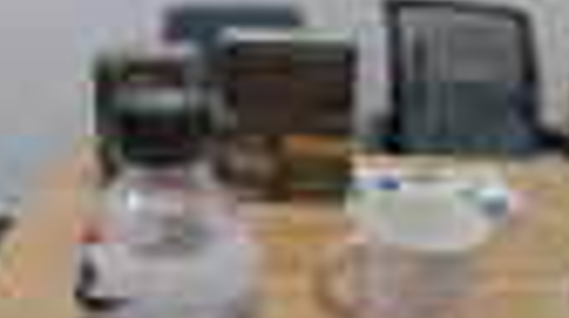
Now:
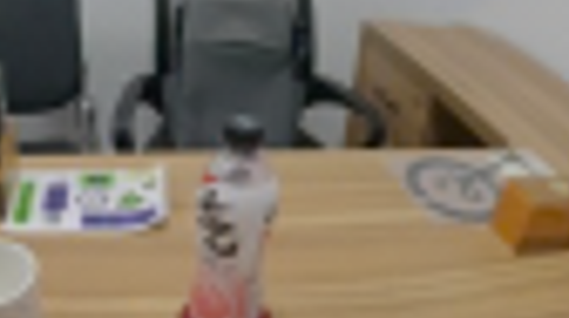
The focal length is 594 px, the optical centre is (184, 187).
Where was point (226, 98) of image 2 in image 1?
[467, 137]
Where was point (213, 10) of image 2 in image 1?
[452, 48]
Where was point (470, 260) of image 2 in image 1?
out of view
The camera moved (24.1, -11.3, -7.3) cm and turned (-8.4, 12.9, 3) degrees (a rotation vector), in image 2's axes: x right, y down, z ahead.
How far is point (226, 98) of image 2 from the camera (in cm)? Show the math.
Match in image 1: (467, 137)
Lens distortion: too large to triangulate
Depth by eye ≈ 139.4 cm
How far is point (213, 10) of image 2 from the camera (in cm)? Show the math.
Match in image 1: (452, 48)
Lens distortion: too large to triangulate
Depth by eye ≈ 136.7 cm
